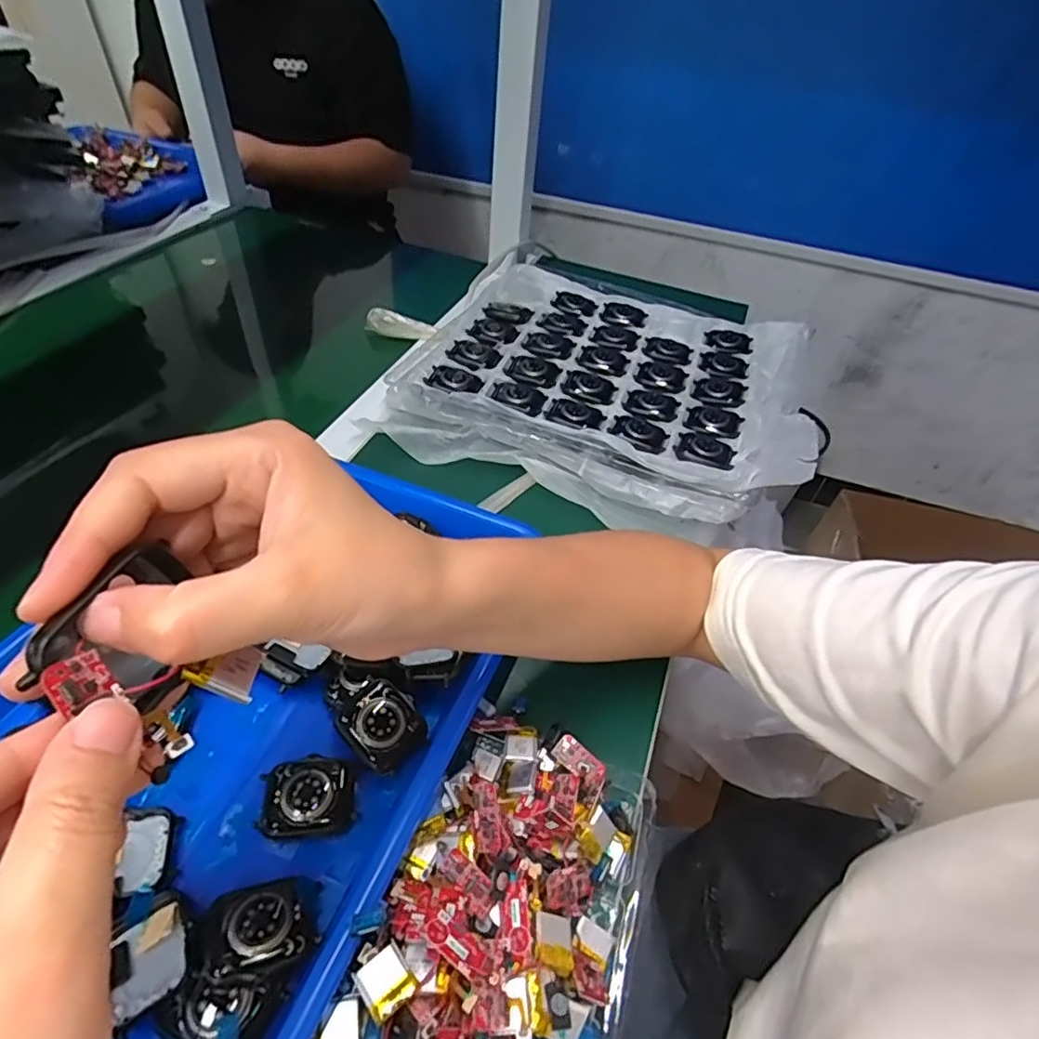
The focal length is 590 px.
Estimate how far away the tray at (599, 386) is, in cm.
53.9
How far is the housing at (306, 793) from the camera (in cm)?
29.3
